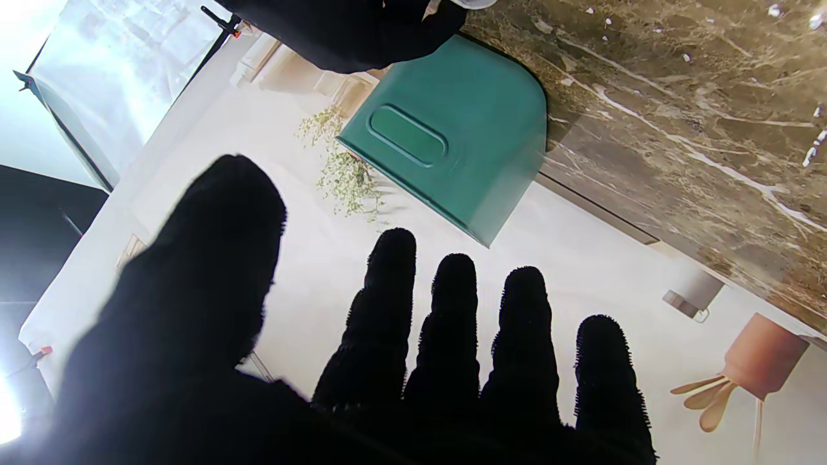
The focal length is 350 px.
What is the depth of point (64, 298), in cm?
102.5
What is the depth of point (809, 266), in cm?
29.2
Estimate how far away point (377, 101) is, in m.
0.33
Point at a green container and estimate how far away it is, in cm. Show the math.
Location: (446, 128)
Opposite edges: (412, 193), (508, 59)
Size in the image = √((508 - 412)² + (193 - 59)²) = 165 px
Real size ≈ 14.4 cm
Depth = focal length × real size / size in the image = 350 × 14.4 / 165 = 30.5 cm
